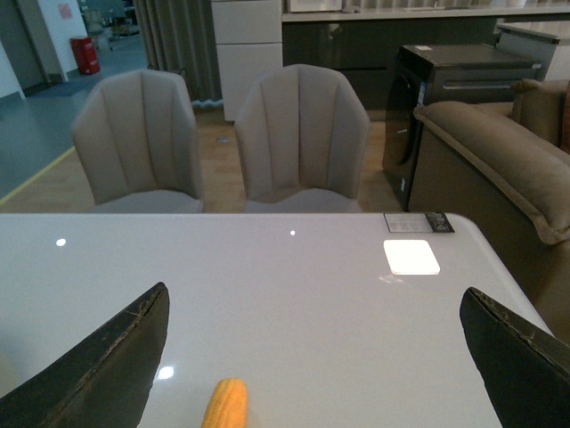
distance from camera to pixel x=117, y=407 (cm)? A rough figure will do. 7 cm
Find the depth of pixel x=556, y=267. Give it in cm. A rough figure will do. 89 cm
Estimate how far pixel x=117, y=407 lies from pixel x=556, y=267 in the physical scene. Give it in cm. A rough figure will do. 109 cm
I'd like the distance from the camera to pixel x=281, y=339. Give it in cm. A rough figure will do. 52 cm
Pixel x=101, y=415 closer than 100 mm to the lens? yep
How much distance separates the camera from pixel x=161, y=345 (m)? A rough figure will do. 0.09 m
